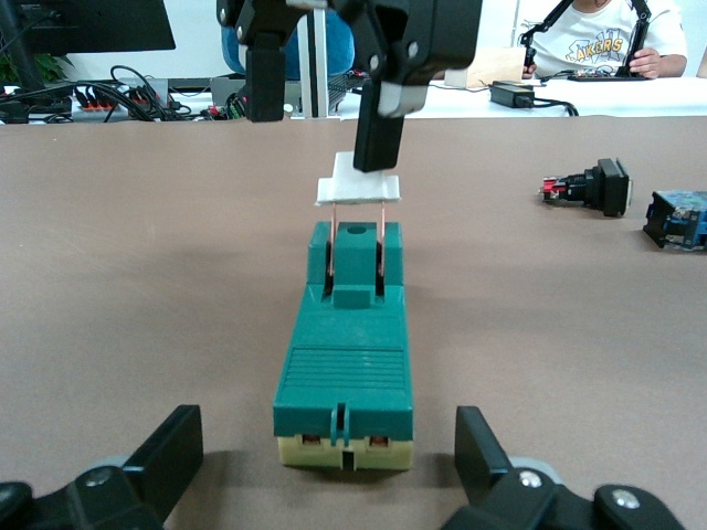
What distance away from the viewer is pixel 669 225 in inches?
10.89

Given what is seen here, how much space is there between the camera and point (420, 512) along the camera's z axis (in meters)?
0.128

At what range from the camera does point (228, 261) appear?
27.2cm

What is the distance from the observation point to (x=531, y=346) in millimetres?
197

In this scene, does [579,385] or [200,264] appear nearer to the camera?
[579,385]

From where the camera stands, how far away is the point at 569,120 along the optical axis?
0.660 metres

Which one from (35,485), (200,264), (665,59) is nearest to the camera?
(35,485)

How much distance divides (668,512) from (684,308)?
0.552 ft

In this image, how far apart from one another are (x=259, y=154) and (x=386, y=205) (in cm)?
22.3

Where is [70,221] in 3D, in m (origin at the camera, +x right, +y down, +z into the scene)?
(-0.226, -0.038, 0.334)

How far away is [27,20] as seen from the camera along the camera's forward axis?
84.9 centimetres

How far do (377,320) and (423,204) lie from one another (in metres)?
0.212

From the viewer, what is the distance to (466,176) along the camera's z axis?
16.72 inches

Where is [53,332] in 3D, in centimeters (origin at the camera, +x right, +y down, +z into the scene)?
(-14.9, 3.1, 20.9)

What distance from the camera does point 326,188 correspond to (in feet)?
0.687

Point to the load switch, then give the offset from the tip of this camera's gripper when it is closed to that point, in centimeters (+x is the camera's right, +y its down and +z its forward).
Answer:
[345,366], offset (0.6, -3.0, -2.2)

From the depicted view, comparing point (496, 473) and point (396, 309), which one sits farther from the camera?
point (396, 309)

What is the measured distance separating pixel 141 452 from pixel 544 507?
0.344 ft
